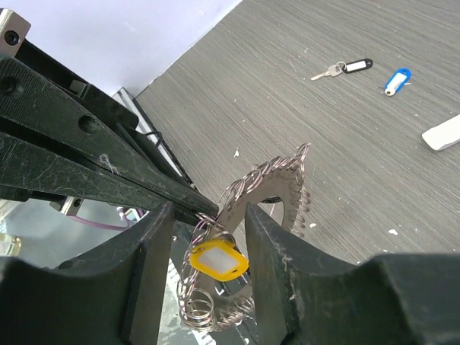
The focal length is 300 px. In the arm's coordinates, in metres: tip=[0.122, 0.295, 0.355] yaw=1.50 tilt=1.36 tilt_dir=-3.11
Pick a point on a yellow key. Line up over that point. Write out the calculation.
Yellow key: pixel (214, 257)
Where the gripper would land: (225, 222)
Offset right in the picture: about -0.010 m
Offset up in the picture: about -0.018 m
Picture right, in the arm's axes = (cos(yaw), sin(yaw)) = (cos(1.50), sin(1.50)) = (0.071, 0.997)
Picture up, in the arm's axes = (-sin(yaw), cos(yaw)) = (-0.997, 0.071)
Move = offset right * picture right + offset up * picture up = -0.010 * (0.071, 0.997) + (-0.018) * (-0.997, 0.071) = (0.017, -0.011) m
New position = tip + move = (0.122, 0.295) + (0.017, -0.011) = (0.139, 0.284) m
Distance to move = sqrt(0.017^2 + (-0.011)^2) = 0.02025 m
Lined up to begin with (within 0.02 m)? 0.02025 >= 0.02, so no
